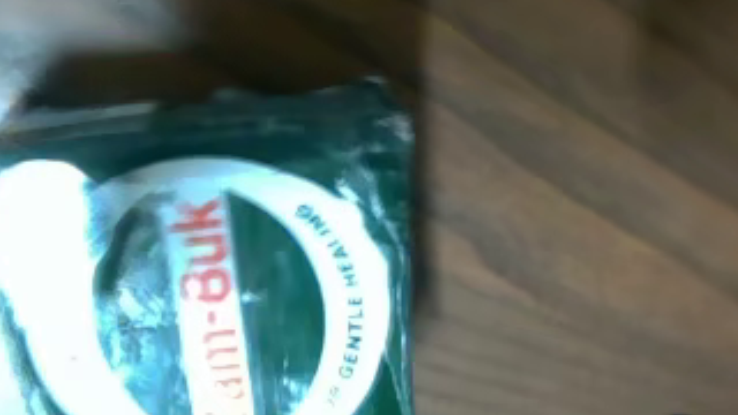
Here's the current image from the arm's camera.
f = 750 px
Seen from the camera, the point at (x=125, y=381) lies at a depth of 10.3 cm.
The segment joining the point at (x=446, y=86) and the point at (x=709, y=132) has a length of 5.2 cm.
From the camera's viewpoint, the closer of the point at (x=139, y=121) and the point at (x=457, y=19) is the point at (x=139, y=121).
